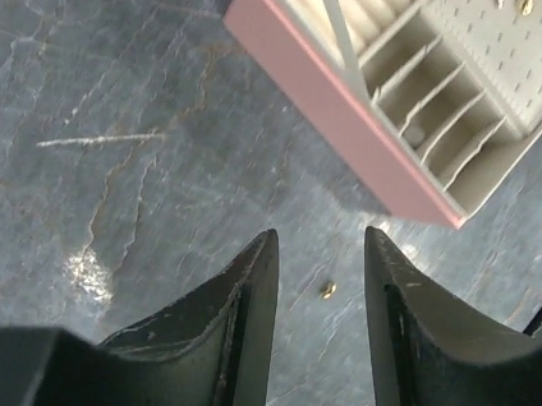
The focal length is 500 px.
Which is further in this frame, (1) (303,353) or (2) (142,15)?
(1) (303,353)

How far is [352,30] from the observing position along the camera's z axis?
0.258 m

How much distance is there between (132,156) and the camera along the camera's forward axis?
0.300 m

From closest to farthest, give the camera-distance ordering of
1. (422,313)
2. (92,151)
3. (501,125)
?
(422,313), (501,125), (92,151)

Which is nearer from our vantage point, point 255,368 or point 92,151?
point 255,368

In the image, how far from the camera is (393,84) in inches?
10.38

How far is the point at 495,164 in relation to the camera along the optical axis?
0.911ft

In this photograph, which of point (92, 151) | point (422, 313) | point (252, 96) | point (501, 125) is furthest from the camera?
point (252, 96)

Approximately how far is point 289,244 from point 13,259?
156 mm

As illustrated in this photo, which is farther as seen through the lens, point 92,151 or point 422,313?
point 92,151

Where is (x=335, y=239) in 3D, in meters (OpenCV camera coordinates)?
(0.044, 0.024, 0.334)

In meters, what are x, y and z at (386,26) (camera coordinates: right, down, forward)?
(0.062, -0.096, 0.261)

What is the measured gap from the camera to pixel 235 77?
1.024 feet

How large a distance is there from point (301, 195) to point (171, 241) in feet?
0.279

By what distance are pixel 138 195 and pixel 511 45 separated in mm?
234

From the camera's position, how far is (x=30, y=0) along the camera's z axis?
11.13 inches

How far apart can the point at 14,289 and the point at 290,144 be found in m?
0.177

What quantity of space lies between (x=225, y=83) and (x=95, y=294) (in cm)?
14.5

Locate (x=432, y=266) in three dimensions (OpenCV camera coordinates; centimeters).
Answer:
(11.7, 4.6, 35.3)

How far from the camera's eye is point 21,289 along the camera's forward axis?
0.291 meters

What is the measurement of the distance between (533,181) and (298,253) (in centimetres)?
19.8

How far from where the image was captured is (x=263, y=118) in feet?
1.043

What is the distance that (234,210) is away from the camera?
0.317 metres
